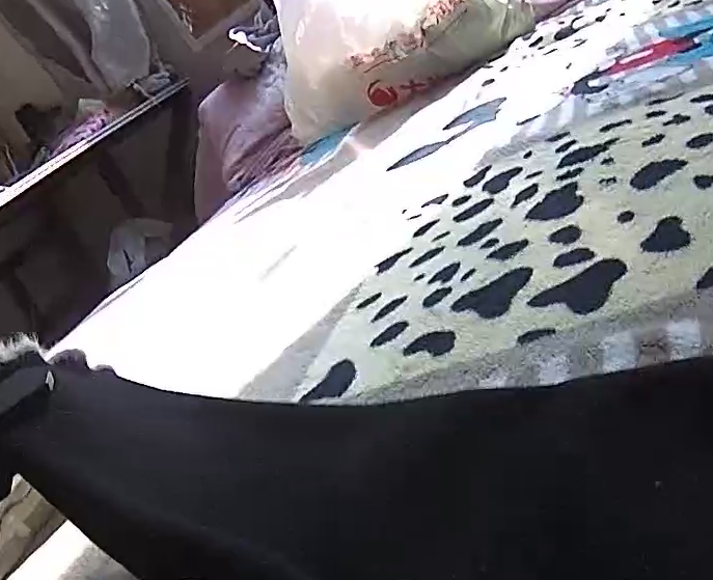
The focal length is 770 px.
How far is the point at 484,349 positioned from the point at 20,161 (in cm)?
203.6

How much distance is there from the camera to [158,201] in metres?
1.985

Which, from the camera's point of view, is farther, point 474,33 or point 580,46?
point 474,33

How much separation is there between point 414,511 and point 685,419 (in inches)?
3.06

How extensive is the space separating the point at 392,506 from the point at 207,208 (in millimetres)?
1246

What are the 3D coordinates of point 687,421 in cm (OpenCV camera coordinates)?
(8.9, 3.2, 19.1)

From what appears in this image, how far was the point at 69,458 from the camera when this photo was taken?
0.749ft

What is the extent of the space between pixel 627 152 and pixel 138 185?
1791 mm

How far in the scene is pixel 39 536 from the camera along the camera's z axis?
1.224 feet

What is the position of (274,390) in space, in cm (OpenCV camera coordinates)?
(-4.0, 4.9, 37.2)

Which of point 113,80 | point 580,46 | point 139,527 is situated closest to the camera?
point 139,527

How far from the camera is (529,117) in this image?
1.990ft

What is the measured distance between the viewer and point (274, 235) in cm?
70.5

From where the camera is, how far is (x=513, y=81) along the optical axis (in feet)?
2.527

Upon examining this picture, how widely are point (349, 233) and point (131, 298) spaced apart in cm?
36.5

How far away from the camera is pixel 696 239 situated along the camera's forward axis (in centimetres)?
28.3

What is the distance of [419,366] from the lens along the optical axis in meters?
0.314

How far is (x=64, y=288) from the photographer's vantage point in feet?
6.749

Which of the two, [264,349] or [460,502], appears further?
[264,349]

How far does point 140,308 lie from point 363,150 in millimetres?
296

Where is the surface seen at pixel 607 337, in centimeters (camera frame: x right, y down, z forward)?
(8.7, 1.4, 25.8)

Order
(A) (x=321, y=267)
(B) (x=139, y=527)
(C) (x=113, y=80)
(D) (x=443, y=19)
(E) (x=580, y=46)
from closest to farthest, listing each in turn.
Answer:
(B) (x=139, y=527) < (A) (x=321, y=267) < (E) (x=580, y=46) < (D) (x=443, y=19) < (C) (x=113, y=80)
